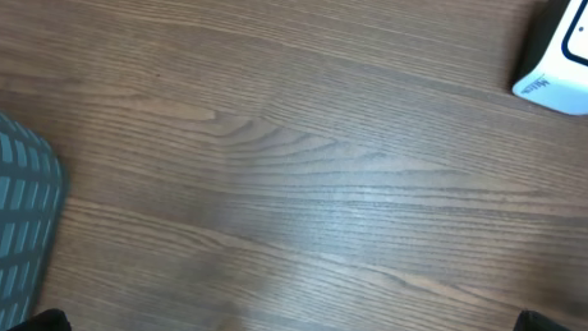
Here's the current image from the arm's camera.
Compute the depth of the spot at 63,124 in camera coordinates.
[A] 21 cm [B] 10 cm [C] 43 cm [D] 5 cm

C

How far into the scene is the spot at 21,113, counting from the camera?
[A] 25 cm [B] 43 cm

B

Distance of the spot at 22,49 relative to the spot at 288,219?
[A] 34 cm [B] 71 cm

A

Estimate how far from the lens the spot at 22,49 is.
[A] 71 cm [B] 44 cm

B

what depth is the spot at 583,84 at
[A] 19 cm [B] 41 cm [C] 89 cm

B

